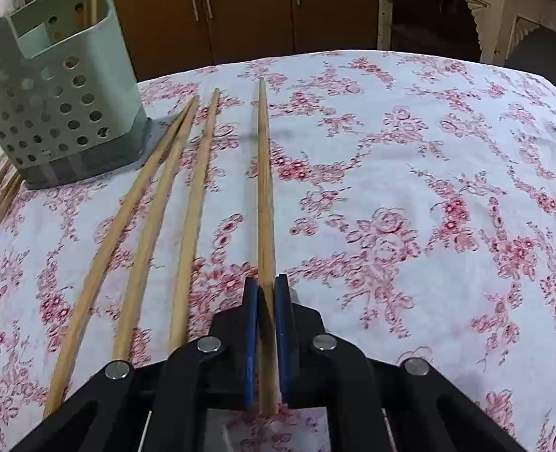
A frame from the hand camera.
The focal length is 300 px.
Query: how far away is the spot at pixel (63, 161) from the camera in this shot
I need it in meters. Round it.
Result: 0.18 metres.
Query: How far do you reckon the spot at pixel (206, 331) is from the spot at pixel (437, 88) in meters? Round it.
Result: 0.29 metres.
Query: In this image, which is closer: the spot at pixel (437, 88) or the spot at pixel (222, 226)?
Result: The spot at pixel (222, 226).
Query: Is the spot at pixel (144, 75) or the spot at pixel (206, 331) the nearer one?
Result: The spot at pixel (206, 331).
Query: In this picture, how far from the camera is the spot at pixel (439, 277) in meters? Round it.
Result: 0.13 metres.
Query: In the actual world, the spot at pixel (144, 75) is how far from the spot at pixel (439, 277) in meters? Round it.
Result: 1.43 metres.
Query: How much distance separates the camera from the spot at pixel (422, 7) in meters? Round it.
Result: 0.98 metres.
